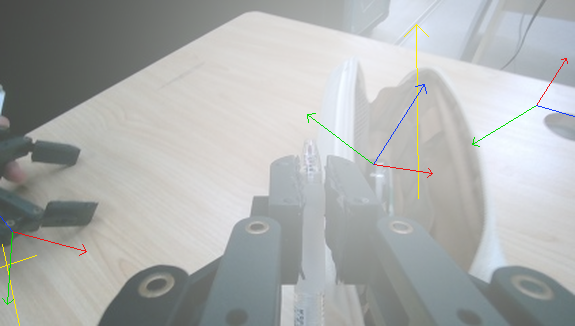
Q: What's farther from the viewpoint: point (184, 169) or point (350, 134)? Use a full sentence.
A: Between point (184, 169) and point (350, 134), the greater distance from the camera belongs to point (184, 169).
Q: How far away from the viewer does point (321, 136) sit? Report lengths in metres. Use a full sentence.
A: Measured from the camera, point (321, 136) is 0.205 metres away.
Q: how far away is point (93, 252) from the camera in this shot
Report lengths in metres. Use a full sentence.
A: The depth at point (93, 252) is 0.263 metres.
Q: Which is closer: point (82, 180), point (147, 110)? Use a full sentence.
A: In this photo, of point (82, 180) and point (147, 110), the one closer to the camera is point (82, 180).
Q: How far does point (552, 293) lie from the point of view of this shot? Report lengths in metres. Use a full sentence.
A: From where the picture was taken, point (552, 293) is about 0.052 metres away.
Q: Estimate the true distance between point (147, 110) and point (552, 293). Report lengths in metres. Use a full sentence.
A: Point (552, 293) lies at a distance from point (147, 110) of about 0.430 metres.
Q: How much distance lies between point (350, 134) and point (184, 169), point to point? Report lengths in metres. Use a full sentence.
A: The real-world distance between point (350, 134) and point (184, 169) is approximately 0.207 metres.
